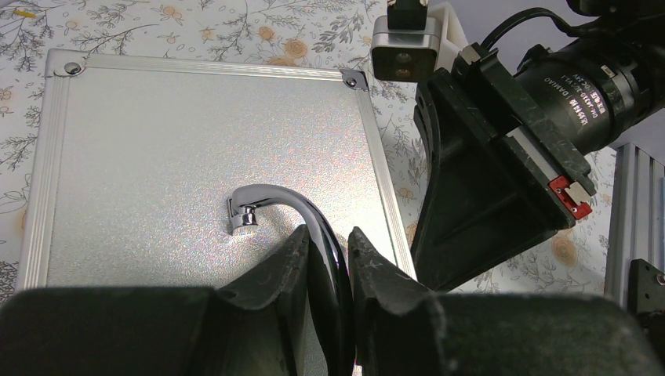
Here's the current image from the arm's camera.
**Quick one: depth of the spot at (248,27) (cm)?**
39.9 cm.

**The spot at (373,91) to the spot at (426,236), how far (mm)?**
283 mm.

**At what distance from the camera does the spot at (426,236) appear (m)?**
0.180 m.

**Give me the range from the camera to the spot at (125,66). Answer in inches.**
6.5 in.

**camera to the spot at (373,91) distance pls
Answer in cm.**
42.0 cm.

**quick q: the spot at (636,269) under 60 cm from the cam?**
Yep.

